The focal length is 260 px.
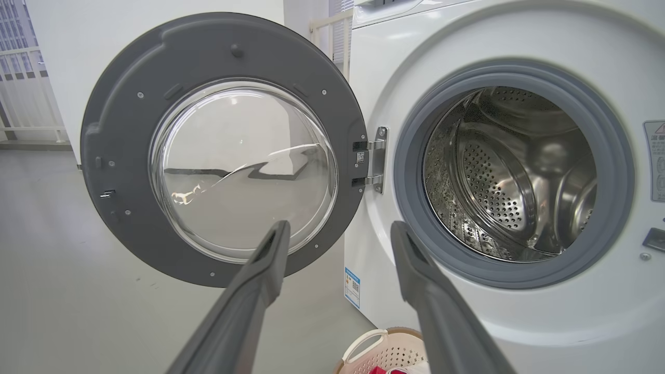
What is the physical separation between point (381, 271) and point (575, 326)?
33.7 centimetres

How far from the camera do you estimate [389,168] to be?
0.52 m

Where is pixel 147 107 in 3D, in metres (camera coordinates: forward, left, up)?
(0.339, 0.243, 0.106)

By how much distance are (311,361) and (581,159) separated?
0.76 meters

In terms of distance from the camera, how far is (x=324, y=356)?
59.9cm

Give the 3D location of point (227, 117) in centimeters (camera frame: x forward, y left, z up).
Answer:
(36.7, 14.5, 9.9)

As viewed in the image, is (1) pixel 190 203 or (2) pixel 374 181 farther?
(2) pixel 374 181

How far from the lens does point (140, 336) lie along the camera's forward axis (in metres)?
0.67

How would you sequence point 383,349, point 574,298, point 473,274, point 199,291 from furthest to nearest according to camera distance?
point 199,291, point 383,349, point 473,274, point 574,298

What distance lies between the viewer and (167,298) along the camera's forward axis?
805mm

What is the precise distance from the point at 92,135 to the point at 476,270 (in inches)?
23.68

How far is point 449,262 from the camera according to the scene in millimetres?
447

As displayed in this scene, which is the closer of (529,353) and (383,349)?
(529,353)

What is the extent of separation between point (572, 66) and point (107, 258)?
1.45 metres

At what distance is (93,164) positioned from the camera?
338 millimetres

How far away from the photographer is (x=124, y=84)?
0.32 metres

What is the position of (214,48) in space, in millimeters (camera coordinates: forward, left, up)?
(343, 155, 188)

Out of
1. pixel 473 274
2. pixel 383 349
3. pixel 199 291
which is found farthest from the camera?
pixel 199 291

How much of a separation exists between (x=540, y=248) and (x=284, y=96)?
721 millimetres

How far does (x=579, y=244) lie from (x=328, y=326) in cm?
58.2

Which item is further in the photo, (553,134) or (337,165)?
(553,134)

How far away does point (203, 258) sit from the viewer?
1.445 feet

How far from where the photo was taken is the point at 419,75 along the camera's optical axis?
0.41 metres
